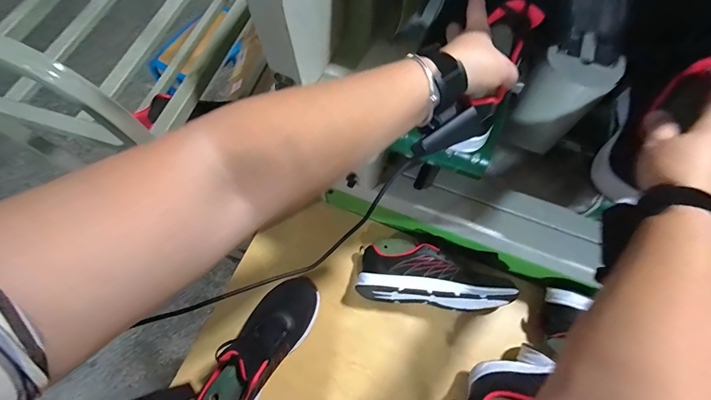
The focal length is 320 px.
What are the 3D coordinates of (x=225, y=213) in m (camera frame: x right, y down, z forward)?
(-0.088, 0.009, 0.220)

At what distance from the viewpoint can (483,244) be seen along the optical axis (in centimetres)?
54.4

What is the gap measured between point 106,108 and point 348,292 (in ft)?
1.475

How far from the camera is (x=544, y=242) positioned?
522 millimetres

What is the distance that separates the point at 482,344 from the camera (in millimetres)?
569

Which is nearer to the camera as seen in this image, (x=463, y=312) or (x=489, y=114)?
(x=489, y=114)

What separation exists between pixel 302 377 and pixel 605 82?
633 millimetres

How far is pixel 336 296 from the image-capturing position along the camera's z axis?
594mm

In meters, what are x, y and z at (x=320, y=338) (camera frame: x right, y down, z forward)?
(-0.063, 0.247, 0.579)

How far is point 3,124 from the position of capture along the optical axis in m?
0.419

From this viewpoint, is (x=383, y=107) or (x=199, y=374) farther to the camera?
(x=199, y=374)

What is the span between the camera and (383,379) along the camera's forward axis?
21.67 inches

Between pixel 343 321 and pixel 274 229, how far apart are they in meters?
0.221

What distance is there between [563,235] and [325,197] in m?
0.424

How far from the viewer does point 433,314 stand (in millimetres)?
574

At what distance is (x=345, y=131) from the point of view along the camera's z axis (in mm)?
247

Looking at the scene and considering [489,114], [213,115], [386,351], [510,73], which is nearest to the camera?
[213,115]

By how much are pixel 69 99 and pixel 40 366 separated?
0.227 m

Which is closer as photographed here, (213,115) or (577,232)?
(213,115)

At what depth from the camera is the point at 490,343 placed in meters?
0.570

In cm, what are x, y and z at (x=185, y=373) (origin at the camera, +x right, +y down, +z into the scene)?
(-28.1, 28.6, 53.5)

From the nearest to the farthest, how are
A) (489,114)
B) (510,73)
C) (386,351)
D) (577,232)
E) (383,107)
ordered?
1. (383,107)
2. (510,73)
3. (489,114)
4. (577,232)
5. (386,351)

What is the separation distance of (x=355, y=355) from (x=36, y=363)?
0.491 m
